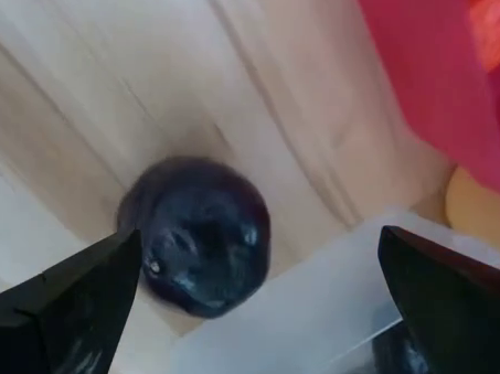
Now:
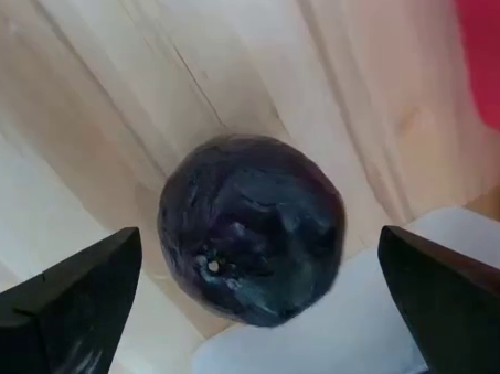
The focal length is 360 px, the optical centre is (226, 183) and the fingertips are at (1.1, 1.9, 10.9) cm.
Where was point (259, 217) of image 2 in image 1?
[193, 227]
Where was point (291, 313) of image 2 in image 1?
[227, 306]
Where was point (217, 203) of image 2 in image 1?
[159, 216]
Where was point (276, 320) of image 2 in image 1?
[215, 312]
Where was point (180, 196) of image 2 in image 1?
[130, 209]
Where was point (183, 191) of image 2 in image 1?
[133, 205]
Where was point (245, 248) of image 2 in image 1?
[182, 252]
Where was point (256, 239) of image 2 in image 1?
[191, 245]
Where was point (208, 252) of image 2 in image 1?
[150, 255]
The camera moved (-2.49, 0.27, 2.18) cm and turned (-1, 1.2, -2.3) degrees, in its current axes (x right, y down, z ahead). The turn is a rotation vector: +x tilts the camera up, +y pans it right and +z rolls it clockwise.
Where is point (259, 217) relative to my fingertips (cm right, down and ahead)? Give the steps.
Match in image 1: (193, 227)
Lens distortion: small
Corrected for the turn = (193, 227) rotated by (1, -1.2, 2.3) degrees = (184, 219)
Disparity in x = 184 − 259 = -75 px
Pixels from centre = 184 − 226 = -42 px
Depth = (focal length × move right − pixels from centre × move ahead) ÷ disparity = (360 × (-2.49) − (-42) × 2.18) ÷ (-75) = (-896.4 − (-91.56)) ÷ (-75) = -804.84 ÷ (-75) = 10.7 cm
Right of the camera = (x − centre x) × depth ÷ focal length = (259 − 226) × 10.7 ÷ 360 = 1.0 cm
Down from the camera = (y − centre y) × depth ÷ focal length = (217 − 183) × 10.7 ÷ 360 = 1.0 cm
From the fingertips = (right, down, depth) − fingertips = (1.0, 1.0, 10.7) − (1.1, 1.9, 10.9) = (-0.1, -0.9, -0.2) cm
Between the fingers? yes
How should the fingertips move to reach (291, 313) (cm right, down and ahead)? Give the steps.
Match in image 1: (227, 306)
Lens distortion: small
Corrected for the turn = (227, 306) rotated by (1, -1.2, 2.3) degrees = (215, 299)
Disparity in x = 215 − 291 = -76 px
Pixels from centre = 215 − 226 = -11 px
Depth = (focal length × move right − pixels from centre × move ahead) ÷ disparity = (360 × (-2.49) − (-11) × 2.18) ÷ (-76) = (-896.4 − (-23.98)) ÷ (-76) = -872.42 ÷ (-76) = 11.5 cm
Right of the camera = (x − centre x) × depth ÷ focal length = (291 − 226) × 11.5 ÷ 360 = 2.1 cm
Down from the camera = (y − centre y) × depth ÷ focal length = (313 − 183) × 11.5 ÷ 360 = 4.2 cm
From the fingertips = (right, down, depth) − fingertips = (2.1, 4.2, 11.5) − (1.1, 1.9, 10.9) = (1.0, 2.3, 0.6) cm
Between the fingers? no
